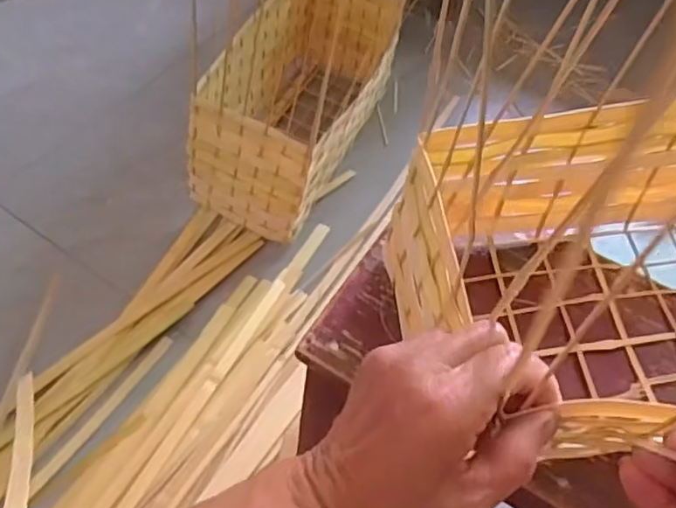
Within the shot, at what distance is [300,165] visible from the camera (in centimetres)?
84.3

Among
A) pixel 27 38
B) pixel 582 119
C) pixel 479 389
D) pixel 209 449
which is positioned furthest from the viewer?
pixel 27 38

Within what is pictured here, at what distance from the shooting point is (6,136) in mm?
1022

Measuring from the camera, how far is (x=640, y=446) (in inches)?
11.88

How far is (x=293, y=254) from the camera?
3.210ft

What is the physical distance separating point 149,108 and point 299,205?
19.63 inches

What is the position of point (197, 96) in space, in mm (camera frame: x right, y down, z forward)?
(-188, -210, 853)

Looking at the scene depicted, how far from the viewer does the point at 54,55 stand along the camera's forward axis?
49.91 inches

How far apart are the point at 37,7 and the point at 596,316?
1247 mm

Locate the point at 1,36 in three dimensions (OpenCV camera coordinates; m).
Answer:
(-0.664, -0.429, 1.255)

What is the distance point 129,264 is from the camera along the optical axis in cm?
103.2

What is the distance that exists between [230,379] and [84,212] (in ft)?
1.250

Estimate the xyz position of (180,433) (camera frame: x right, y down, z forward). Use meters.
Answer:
(-0.191, 0.217, 0.778)

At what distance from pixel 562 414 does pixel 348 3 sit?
0.962 meters

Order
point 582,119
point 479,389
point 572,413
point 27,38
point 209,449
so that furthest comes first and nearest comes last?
point 27,38
point 209,449
point 582,119
point 572,413
point 479,389

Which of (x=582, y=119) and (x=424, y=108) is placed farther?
(x=424, y=108)

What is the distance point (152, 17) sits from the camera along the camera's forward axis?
133.6cm

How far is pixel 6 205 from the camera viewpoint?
0.996 m

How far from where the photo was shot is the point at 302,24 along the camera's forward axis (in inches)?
45.54

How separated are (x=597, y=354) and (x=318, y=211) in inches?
23.84

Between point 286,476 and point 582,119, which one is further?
point 582,119

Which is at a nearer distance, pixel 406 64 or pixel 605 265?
pixel 605 265

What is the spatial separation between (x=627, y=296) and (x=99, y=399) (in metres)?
0.632
